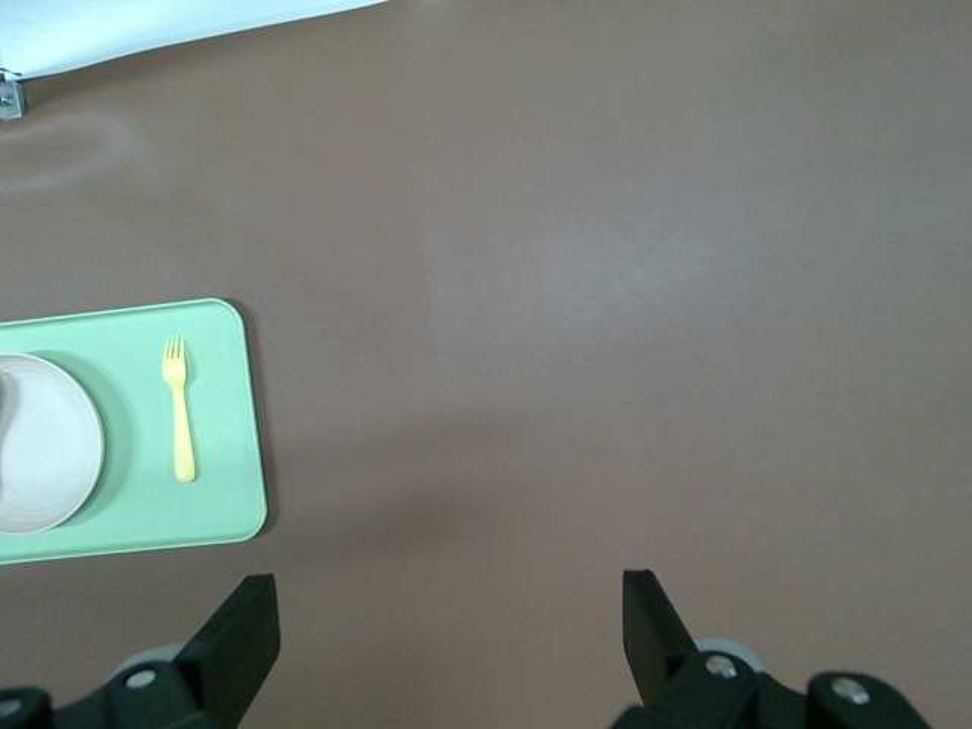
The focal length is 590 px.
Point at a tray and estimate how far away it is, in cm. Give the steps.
Pixel: (137, 509)
Edge pixels: (112, 312), (135, 550)
Apparent size = √((135 - 112)² + (550 - 312)²) = 239 px
Real size ≈ 26.5 cm
Depth = focal length × real size / apparent size = 590 × 26.5 / 239 = 65.4 cm
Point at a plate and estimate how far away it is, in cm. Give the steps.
Pixel: (52, 439)
Edge pixels: (51, 363), (51, 526)
Apparent size = 526 - 363 = 163 px
Real size ≈ 17.9 cm
Depth = focal length × real size / apparent size = 590 × 17.9 / 163 = 64.8 cm
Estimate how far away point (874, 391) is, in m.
0.608
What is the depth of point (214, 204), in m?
0.633
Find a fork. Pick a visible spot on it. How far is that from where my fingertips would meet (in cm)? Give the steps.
Where the fingertips would meet: at (451, 580), depth ≈ 16.4 cm
Fork: at (173, 357), depth ≈ 63.7 cm
Forward = object depth - fingertip depth = 63.7 - 16.4 = 47.3 cm
Right of the fingertips ≈ -33.4 cm
Down from the fingertips ≈ -7.0 cm
Total distance = √(forward² + right² + down²) = √(47.3² + (-33.4)² + (-7.0)²) = 58.3 cm
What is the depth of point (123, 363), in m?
0.642
